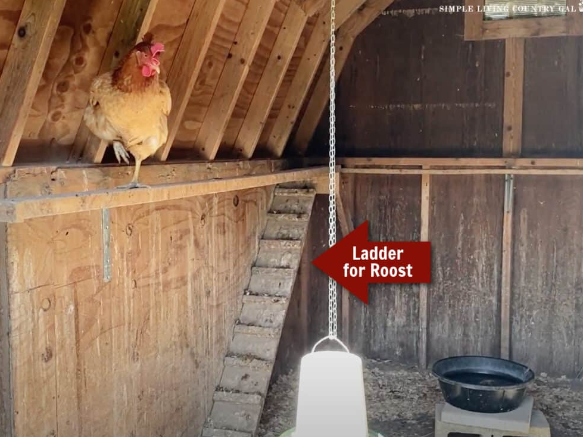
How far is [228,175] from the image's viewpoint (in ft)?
10.5

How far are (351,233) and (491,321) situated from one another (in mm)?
1089

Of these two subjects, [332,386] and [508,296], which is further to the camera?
[508,296]

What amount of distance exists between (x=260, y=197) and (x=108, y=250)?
1.49 meters

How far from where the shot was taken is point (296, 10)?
9.88 ft

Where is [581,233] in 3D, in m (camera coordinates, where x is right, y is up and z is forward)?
(1.82, -0.09, 4.08)

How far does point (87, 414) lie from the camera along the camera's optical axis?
2351 millimetres

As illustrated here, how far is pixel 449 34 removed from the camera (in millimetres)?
4117

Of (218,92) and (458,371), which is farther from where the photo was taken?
(458,371)

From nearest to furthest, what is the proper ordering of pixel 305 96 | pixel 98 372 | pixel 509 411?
pixel 98 372 < pixel 509 411 < pixel 305 96

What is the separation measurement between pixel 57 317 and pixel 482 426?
80.0 inches

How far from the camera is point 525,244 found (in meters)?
4.19

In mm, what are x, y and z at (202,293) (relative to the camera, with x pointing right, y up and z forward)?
(-439, -373, 3211)

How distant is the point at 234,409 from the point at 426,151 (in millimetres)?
2075

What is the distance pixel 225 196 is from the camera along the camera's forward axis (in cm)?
339

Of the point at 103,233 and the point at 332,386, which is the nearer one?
the point at 332,386

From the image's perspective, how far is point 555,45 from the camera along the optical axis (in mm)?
3965

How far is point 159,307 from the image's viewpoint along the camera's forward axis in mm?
2826

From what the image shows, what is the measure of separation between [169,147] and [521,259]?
103 inches

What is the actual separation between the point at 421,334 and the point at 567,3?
7.47 ft

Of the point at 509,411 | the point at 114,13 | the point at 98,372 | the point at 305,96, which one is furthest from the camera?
the point at 305,96

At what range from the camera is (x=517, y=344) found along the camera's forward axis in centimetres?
426

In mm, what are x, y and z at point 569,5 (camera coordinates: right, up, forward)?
(1663, 1277, 3880)
